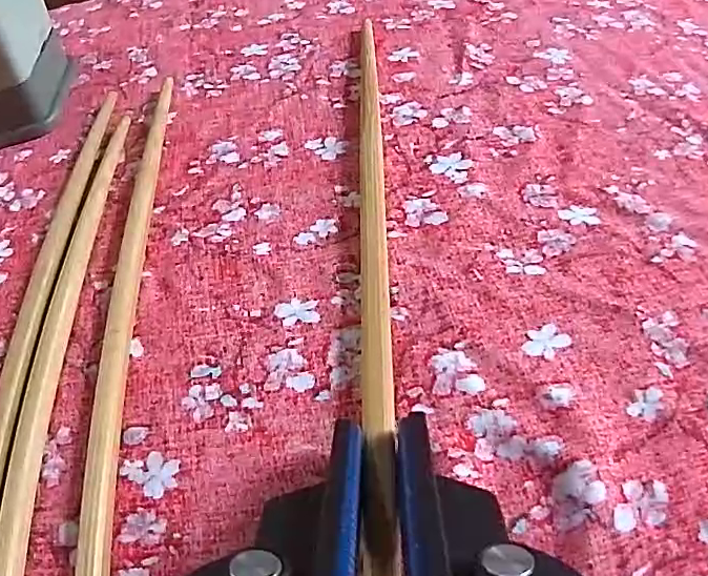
### How far off is the surface at x=558, y=547 from the surface at x=170, y=491? Reply in plain English.
The surface at x=558, y=547 lies at a distance from the surface at x=170, y=491 of about 7.9 cm.

### 6 cm — is the surface at x=170, y=491 closer than that to the camera? Reply YES or NO.
NO

### If I'm looking through this camera, how far away is the surface at x=313, y=184? Reply in plain English.
The distance between the lens and the surface at x=313, y=184 is 18.4 cm.

